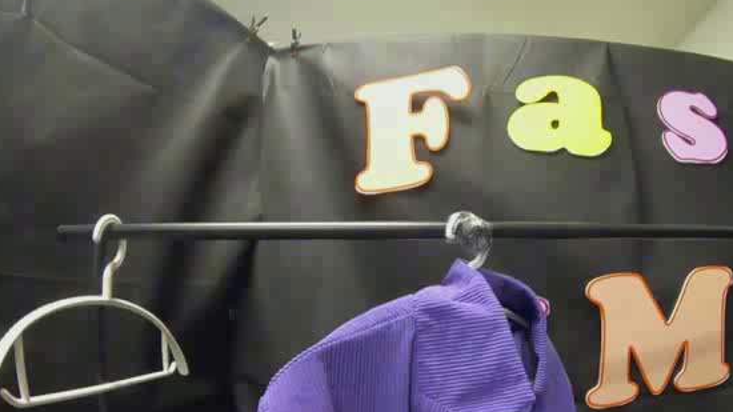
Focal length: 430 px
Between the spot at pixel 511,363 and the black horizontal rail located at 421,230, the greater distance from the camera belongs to the black horizontal rail located at 421,230.
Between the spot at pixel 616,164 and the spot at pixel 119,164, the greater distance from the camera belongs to the spot at pixel 616,164.
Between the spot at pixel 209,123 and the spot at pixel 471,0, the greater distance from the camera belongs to the spot at pixel 471,0.
